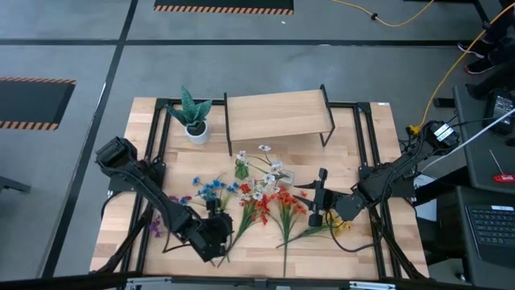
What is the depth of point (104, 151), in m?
0.662
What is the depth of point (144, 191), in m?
0.654
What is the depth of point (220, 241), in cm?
80.7
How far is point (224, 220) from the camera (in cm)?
77.6
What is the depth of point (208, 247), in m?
0.687
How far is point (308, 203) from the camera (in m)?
0.814
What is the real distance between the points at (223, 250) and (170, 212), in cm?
22.3
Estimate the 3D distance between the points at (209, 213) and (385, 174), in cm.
56.2
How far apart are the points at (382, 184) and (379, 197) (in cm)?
4.2
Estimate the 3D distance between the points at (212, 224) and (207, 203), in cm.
9.4
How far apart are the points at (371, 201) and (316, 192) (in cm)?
16.0
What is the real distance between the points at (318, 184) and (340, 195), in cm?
7.5
